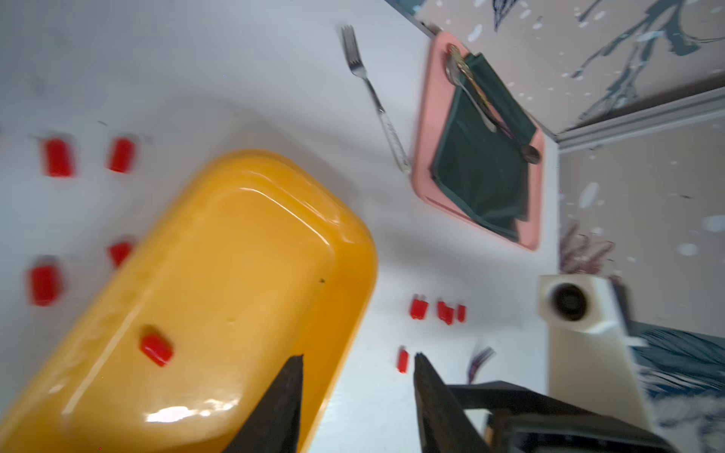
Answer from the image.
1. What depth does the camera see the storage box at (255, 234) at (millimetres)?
Roughly 239 millimetres from the viewpoint.
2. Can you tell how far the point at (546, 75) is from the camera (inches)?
Roughly 20.9 inches.
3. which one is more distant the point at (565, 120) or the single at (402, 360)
I'd go with the point at (565, 120).
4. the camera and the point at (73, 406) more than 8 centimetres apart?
Yes
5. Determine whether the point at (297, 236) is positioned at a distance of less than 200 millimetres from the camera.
No
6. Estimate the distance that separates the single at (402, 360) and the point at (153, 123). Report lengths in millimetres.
Close to 349 millimetres.
